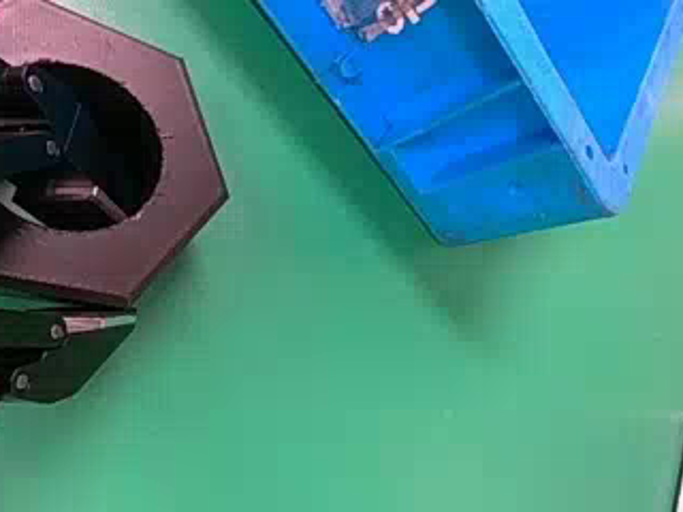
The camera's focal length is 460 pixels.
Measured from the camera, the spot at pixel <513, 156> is 22 cm away.
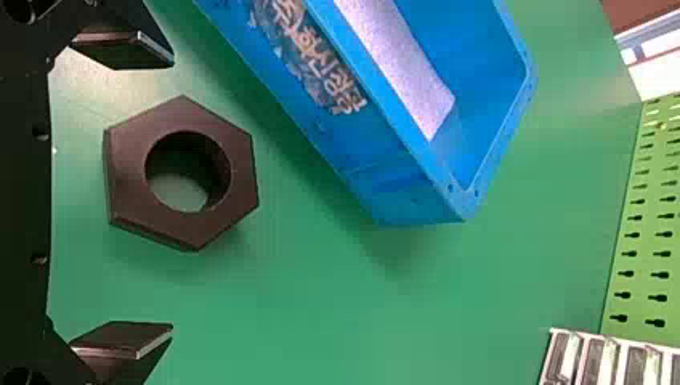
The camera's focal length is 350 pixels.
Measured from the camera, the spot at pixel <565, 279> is 58 cm away.
